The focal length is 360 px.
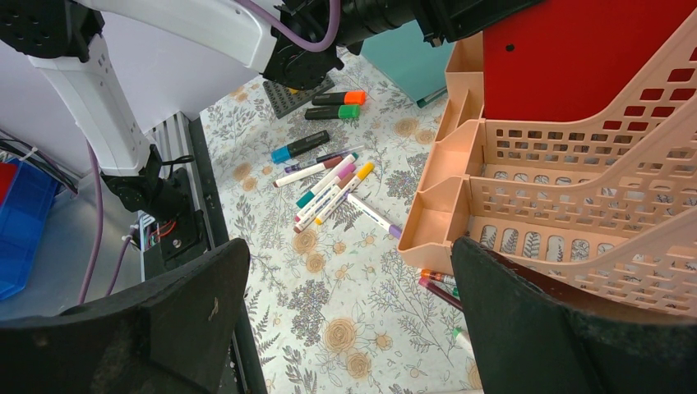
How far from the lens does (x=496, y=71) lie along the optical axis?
0.357 metres

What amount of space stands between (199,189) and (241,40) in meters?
0.371

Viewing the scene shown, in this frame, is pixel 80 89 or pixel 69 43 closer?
pixel 69 43

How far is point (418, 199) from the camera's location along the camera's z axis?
45.0cm

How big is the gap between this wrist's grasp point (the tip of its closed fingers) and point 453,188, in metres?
0.282

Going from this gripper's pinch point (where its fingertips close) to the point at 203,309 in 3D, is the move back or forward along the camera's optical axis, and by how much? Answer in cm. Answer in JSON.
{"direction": "back", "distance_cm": 4.6}

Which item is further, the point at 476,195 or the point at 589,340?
the point at 476,195

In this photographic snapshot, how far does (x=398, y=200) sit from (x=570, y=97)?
23.6 cm

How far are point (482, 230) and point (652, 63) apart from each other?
0.735ft

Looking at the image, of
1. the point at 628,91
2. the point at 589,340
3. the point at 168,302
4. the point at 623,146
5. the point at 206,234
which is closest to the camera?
the point at 589,340

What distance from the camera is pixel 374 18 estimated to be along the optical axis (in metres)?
0.346

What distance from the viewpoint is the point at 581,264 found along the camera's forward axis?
11.17 inches

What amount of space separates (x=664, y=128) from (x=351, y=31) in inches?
10.99

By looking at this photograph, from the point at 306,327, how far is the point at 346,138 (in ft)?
1.014

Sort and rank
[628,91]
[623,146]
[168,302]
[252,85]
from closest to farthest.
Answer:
[168,302] < [628,91] < [623,146] < [252,85]

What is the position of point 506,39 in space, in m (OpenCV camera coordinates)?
(0.144, -0.150, 0.327)

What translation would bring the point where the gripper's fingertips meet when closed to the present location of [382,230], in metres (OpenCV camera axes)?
(0.042, 0.021, 0.334)

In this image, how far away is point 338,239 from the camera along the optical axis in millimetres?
498

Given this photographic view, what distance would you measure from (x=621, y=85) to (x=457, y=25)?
163 mm

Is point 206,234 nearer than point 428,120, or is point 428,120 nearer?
point 428,120

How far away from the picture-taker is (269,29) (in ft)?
1.190

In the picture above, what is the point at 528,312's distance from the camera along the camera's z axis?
0.085m

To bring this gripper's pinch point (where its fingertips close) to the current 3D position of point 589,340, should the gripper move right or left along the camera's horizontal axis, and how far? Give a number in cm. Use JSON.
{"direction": "right", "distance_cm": 4.3}

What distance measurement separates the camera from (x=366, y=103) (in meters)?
0.624

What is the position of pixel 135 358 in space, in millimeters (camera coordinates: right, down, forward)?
(-44, 32, 72)

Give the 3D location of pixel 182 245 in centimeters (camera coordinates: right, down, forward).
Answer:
(-28.1, 7.4, 58.5)

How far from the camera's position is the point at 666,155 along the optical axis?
264 mm
